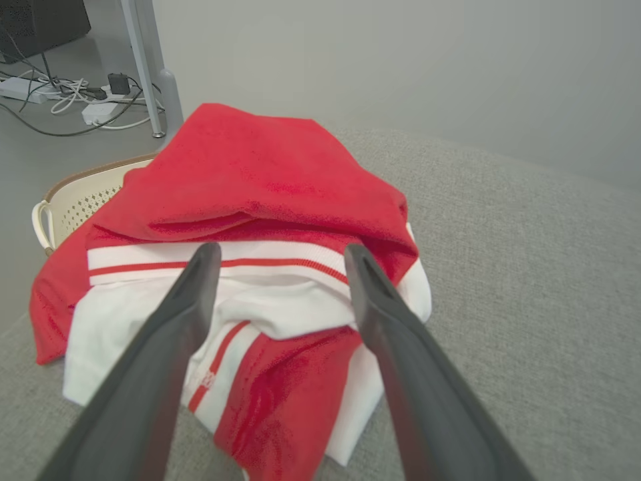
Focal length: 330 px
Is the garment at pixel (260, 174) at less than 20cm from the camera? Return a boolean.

True

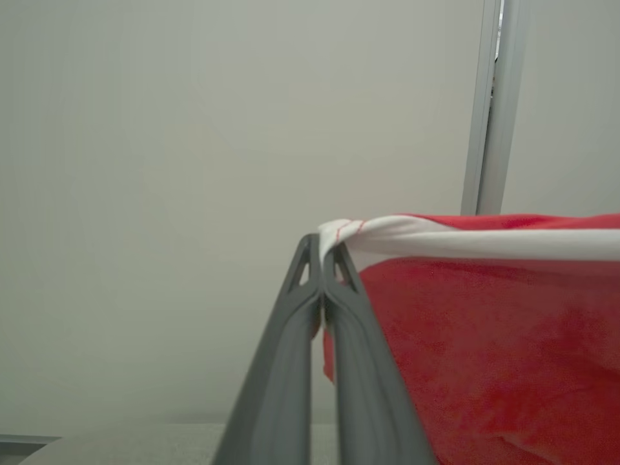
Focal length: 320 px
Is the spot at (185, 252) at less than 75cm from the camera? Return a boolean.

True

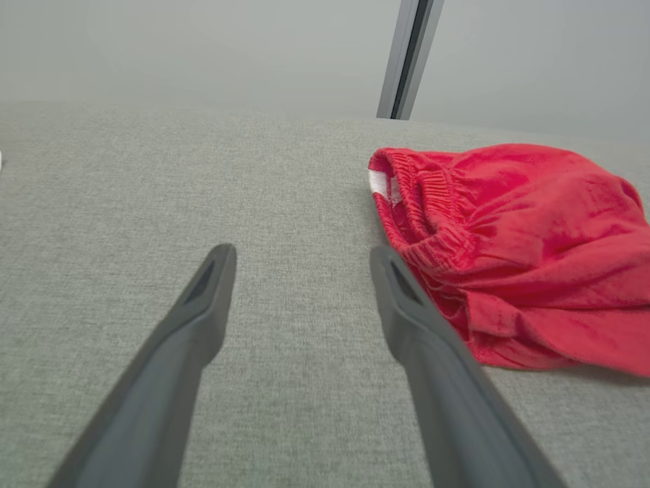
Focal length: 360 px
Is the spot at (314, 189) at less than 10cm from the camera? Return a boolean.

False

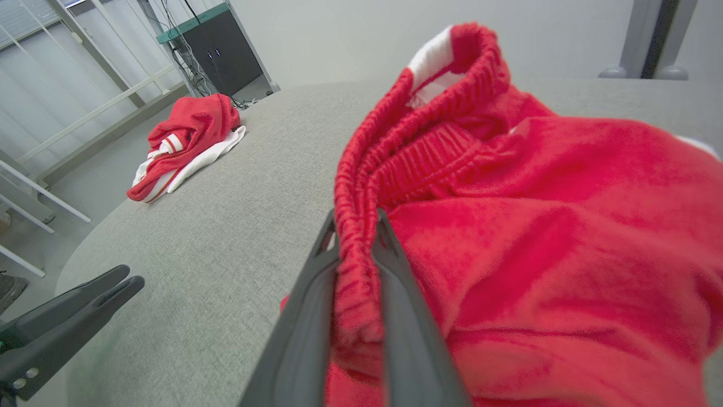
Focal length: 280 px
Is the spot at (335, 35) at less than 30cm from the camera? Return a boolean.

False

